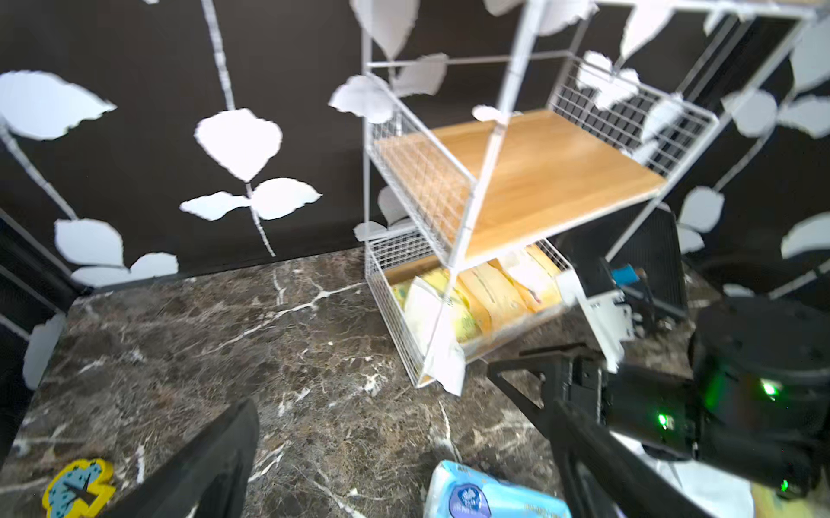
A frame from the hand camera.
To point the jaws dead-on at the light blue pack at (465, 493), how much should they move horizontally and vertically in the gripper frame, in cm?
The gripper should go 6.0 cm to the right and 25.7 cm down.

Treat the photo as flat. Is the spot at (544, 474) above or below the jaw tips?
The spot at (544, 474) appears below the jaw tips in the photo.

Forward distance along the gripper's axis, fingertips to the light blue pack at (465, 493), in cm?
Approx. 10.0 cm.

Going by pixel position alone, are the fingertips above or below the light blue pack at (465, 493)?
In the picture, the fingertips are above the light blue pack at (465, 493).

